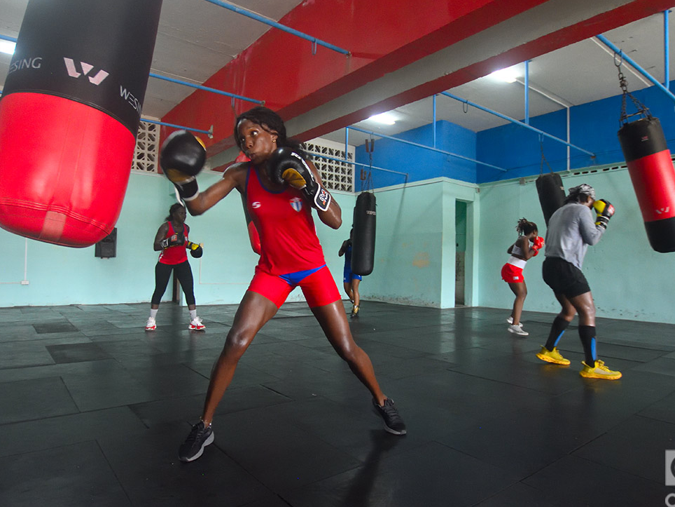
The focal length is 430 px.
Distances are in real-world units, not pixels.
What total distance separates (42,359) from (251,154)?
119 inches

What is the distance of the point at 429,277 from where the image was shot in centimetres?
934

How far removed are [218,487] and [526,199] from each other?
8562mm

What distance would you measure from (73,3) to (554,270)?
11.5 feet

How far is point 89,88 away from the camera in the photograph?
142 centimetres

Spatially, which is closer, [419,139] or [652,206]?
[652,206]

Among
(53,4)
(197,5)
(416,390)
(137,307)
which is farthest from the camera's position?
(137,307)

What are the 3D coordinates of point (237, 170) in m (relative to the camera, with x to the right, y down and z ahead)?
(-0.48, -0.40, 2.11)

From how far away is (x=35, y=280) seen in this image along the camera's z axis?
7958 millimetres

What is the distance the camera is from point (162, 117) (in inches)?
354

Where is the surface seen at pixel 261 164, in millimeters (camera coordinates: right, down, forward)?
(-362, -427, 2073)

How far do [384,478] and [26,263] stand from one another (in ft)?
27.7

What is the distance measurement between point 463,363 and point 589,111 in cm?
648

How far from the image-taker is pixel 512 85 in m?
7.11

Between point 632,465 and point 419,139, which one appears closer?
point 632,465

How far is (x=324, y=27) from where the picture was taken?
4.54m

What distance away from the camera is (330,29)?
445cm

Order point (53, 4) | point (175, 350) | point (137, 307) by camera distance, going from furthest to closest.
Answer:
point (137, 307) → point (175, 350) → point (53, 4)

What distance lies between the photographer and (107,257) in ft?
28.1

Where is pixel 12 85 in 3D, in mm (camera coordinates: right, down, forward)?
(-1068, -553, 1441)

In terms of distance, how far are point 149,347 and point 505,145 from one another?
26.4 ft

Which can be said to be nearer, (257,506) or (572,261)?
(257,506)

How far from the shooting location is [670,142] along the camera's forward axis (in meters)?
6.92
